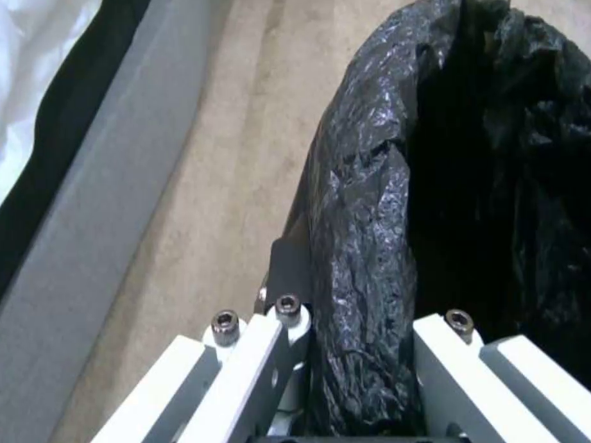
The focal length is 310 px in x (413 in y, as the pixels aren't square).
Q1. is point (43,31) more distant from the lens than point (25,419)
A1. no

Q2. Estimate the camera's range to point (340,21). No need to be exact.
A2. about 85 cm

Q3. Which object has the greater depth, point (164,202) or point (70,288)?
A3. point (164,202)

Q4. Depth reading at point (91,233)? No need to be exact.
A4. about 46 cm

Q5. What's the camera's distance to point (151,233)? No need to be exact.
A5. about 59 cm

